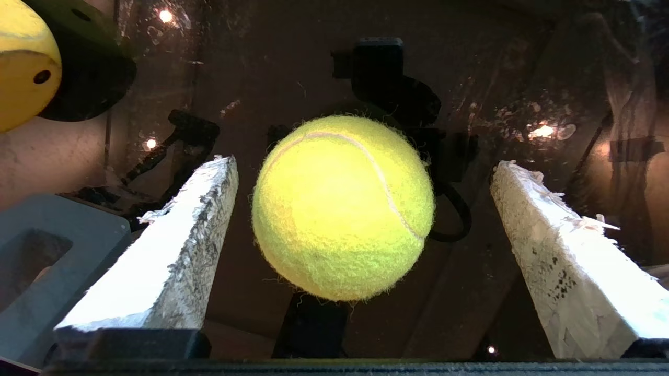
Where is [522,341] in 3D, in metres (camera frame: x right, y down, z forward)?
(0.096, 0.077, 0.170)

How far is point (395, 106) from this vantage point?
0.469 ft

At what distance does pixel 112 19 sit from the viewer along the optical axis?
0.146 m

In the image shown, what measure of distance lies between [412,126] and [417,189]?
0.163ft

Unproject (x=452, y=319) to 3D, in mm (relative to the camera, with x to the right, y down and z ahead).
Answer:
(61, 67, 172)

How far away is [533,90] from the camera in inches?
5.32

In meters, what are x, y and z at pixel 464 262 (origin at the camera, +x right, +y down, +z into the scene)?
(0.063, 0.035, 0.162)

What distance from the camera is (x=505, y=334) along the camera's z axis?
0.170 metres

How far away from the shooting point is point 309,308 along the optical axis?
176 mm

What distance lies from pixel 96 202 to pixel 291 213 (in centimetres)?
13.4

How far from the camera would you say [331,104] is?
0.145 metres

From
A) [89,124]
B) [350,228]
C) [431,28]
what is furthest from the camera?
[89,124]

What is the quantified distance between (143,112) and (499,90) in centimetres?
15.8

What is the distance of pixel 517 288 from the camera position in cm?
16.3

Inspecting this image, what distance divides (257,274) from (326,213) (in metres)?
0.096

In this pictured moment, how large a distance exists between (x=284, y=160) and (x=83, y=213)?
0.137 metres

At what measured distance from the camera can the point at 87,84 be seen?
0.155 metres

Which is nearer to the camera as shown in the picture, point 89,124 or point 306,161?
point 306,161

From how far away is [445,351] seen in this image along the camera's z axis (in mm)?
179

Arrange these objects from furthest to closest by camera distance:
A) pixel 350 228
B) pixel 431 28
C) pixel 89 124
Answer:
1. pixel 89 124
2. pixel 431 28
3. pixel 350 228

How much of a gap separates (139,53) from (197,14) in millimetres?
32

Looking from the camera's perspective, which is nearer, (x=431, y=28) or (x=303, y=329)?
(x=431, y=28)

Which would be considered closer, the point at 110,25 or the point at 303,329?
the point at 110,25
